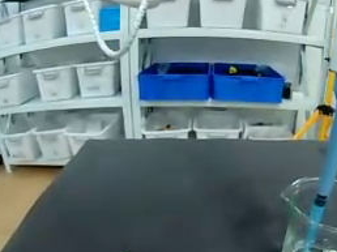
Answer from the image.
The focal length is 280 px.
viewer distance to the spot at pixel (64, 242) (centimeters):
25
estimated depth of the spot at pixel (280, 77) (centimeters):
156
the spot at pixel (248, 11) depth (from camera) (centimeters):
162
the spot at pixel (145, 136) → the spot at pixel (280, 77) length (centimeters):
91
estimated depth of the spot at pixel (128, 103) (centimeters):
173
